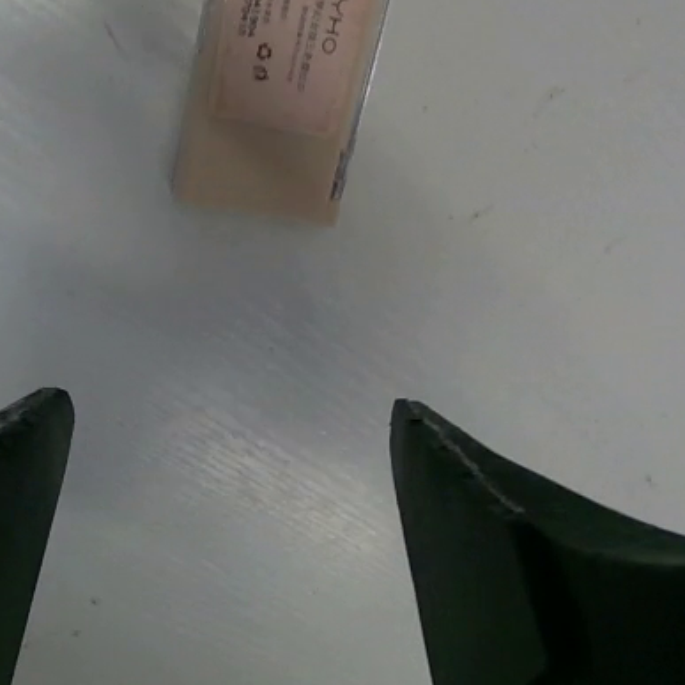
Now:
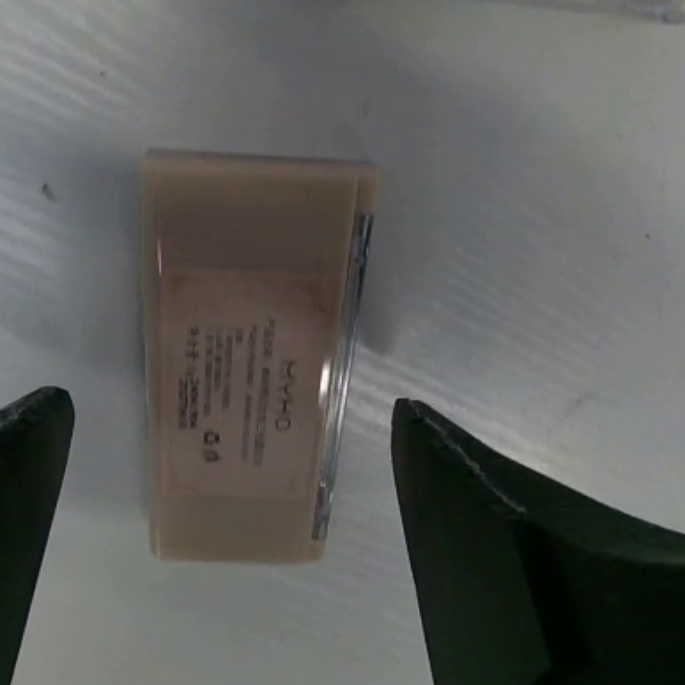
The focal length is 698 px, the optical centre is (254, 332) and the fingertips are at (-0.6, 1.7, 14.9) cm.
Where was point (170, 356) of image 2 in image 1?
out of view
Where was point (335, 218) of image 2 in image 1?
out of view
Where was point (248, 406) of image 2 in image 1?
[303, 19]
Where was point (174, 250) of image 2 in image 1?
out of view
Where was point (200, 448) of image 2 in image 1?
[252, 63]
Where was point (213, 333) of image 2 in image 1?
out of view
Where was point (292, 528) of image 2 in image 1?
[317, 173]
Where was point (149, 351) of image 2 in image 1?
out of view
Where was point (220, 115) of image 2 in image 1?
out of view
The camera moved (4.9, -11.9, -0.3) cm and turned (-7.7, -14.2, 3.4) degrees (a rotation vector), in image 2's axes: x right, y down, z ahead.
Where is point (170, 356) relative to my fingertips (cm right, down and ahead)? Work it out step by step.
Match in image 1: out of view, so can't triangulate
Estimated depth ≈ 15.1 cm
Right of the camera = (x − centre x) × depth ÷ focal length = (170 − 254) × 15.1 ÷ 698 = -1.8 cm
Down from the camera = (y − centre y) × depth ÷ focal length = (356 − 332) × 15.1 ÷ 698 = 0.5 cm
From the fingertips = (right, down, depth) − fingertips = (-1.8, 0.5, 15.1) − (-0.6, 1.7, 14.9) = (-1.2, -1.2, 0.2) cm
If I closed now, would that point be between the fingertips? maybe
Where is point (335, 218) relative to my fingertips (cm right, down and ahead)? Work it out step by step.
Match in image 1: out of view, so can't triangulate
Estimated depth ≈ 13.7 cm
Right of the camera = (x − centre x) × depth ÷ focal length = (335 − 254) × 13.7 ÷ 698 = 1.6 cm
Down from the camera = (y − centre y) × depth ÷ focal length = (218 − 332) × 13.7 ÷ 698 = -2.2 cm
From the fingertips = (right, down, depth) − fingertips = (1.6, -2.2, 13.7) − (-0.6, 1.7, 14.9) = (2.2, -3.9, -1.2) cm
If I closed now, would that point be between the fingertips? no
